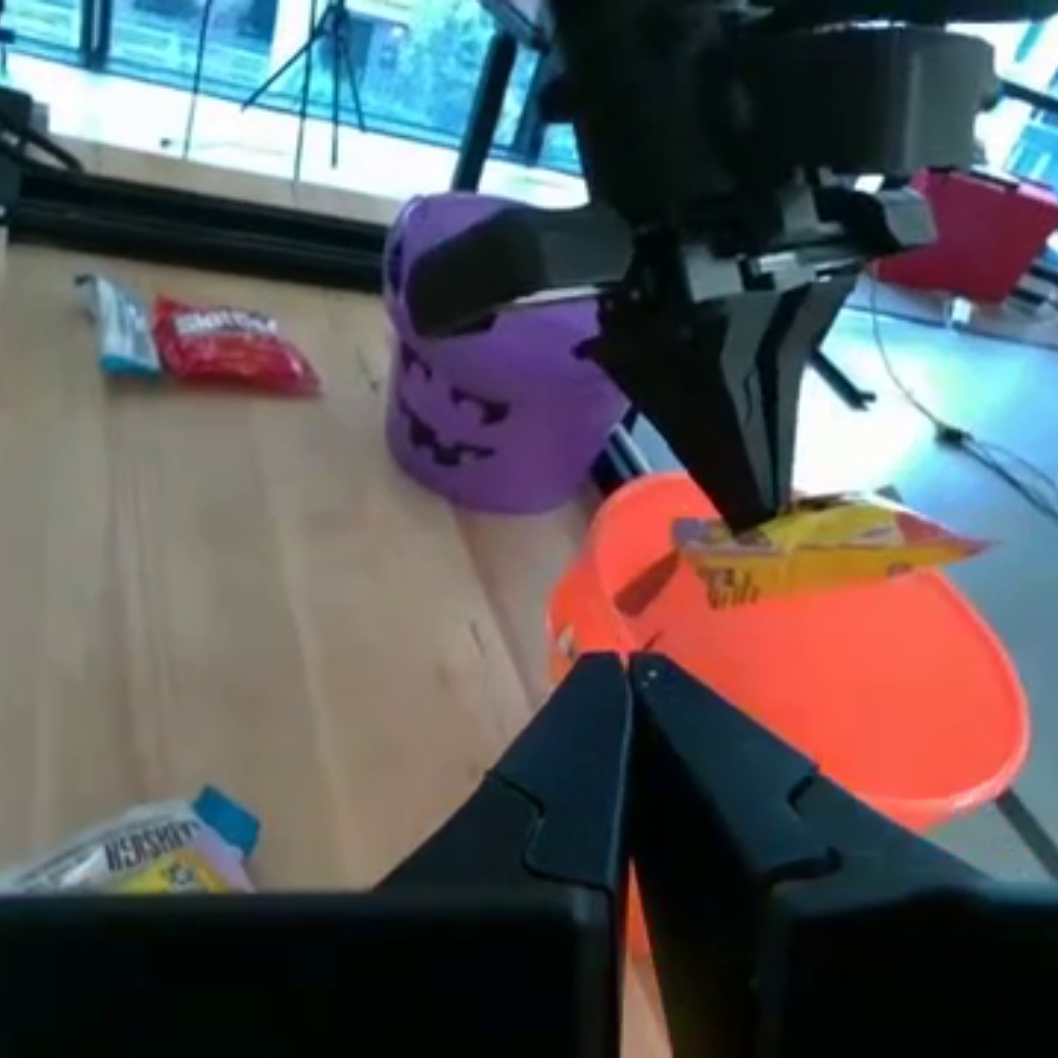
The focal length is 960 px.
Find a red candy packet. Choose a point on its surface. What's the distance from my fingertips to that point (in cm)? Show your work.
Where the fingertips would meet: pixel (638, 692), depth ~ 10.9 cm
Red candy packet: pixel (221, 342), depth ~ 50.3 cm
Ahead = object depth - fingertip depth = 50.3 - 10.9 = 39.4 cm
Right of the fingertips ~ -18.1 cm
Down from the fingertips ~ -11.7 cm
Distance = sqrt(ahead**2 + right**2 + down**2) = sqrt(39.4**2 + (-18.1)**2 + (-11.7)**2) = 44.9 cm
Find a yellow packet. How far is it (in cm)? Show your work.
Pixel: (850, 539)
Edges: (693, 564), (939, 524)
Size in the image = sqrt((939 - 693)**2 + (564 - 524)**2) = 249 px
Physical size ~ 6.6 cm
Distance from the camera = focal length * physical size / size in the image = 960 * 6.6 / 249 = 25.4 cm
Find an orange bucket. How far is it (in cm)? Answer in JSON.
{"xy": [868, 671], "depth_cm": 35.2}
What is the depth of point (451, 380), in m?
0.438
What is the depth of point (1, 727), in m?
0.306
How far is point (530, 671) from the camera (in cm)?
40.6
